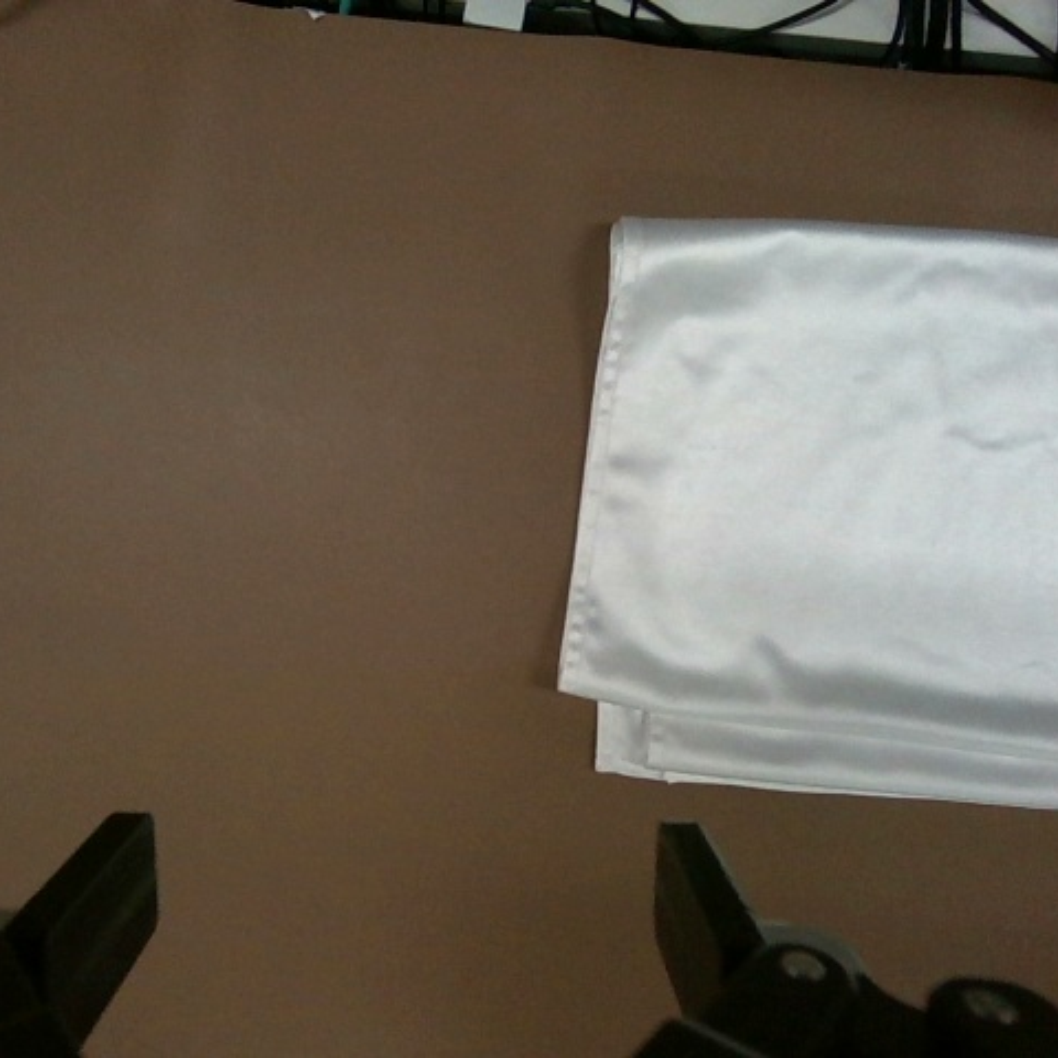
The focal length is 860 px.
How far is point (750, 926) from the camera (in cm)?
11.6
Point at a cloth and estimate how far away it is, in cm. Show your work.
Location: (895, 508)
Opposite edges: (854, 793), (894, 230)
Size in pixels = sqrt((894 - 854)**2 + (793 - 230)**2) = 564 px
Physical size ~ 35.7 cm
Distance = focal length * physical size / size in pixels = 860 * 35.7 / 564 = 54.4 cm
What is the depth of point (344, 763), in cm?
57.0
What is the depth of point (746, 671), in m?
0.546
